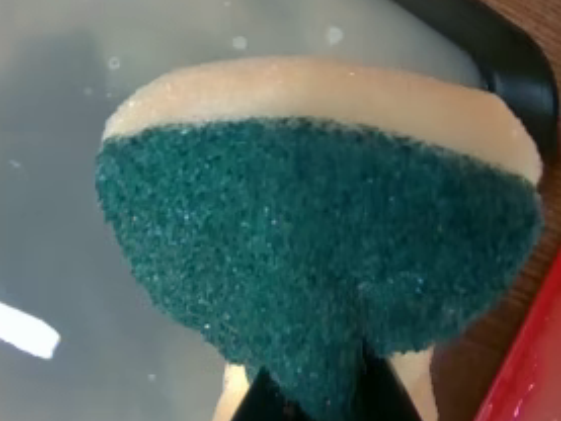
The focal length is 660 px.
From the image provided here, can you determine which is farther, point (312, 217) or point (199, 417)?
point (199, 417)

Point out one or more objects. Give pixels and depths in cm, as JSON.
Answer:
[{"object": "green-and-tan sponge", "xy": [321, 229], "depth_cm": 8.4}]

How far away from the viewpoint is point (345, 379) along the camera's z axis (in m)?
0.084

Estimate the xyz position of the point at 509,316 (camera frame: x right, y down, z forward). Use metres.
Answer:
(0.077, 0.035, 0.218)

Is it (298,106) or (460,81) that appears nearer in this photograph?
(298,106)

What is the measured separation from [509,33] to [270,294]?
10.5cm

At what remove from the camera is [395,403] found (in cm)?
7.7

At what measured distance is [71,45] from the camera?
19.8 cm

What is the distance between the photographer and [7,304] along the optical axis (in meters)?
0.223

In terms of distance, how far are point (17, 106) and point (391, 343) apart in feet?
0.516

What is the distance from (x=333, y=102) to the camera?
0.087m

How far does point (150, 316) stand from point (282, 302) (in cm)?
14.6

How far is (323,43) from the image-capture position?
195 millimetres

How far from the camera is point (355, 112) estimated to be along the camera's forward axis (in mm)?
86

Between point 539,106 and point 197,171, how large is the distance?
0.113 meters

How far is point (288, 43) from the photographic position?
0.195 meters

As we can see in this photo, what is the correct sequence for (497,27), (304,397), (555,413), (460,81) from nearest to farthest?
(304,397), (497,27), (460,81), (555,413)

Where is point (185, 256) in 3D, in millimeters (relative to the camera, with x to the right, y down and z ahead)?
(-12, 6, 89)
